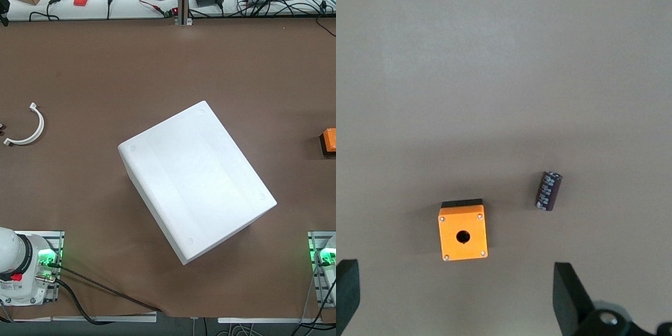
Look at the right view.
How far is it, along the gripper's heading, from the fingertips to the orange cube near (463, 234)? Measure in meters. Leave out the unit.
0.356
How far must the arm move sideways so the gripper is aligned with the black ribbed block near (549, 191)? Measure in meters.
right 0.125
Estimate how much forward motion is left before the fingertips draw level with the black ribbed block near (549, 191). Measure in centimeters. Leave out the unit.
37.7
